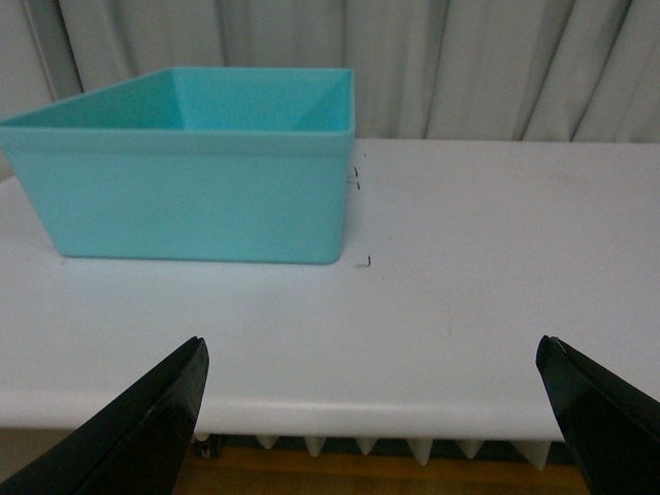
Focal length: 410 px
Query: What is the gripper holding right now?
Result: The gripper isn't holding anything; its dark fingers are apart with nothing between them.
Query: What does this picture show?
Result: A turquoise bin sits on the left of a white tabletop in front of pale curtains, with two dark gripper fingers in the foreground.
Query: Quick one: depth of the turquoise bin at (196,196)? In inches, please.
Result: Roughly 12.5in from the viewpoint.
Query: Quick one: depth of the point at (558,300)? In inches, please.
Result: It's roughly 12.9in from the lens.
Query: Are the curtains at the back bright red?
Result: No, the curtains at the back are a pale grey.
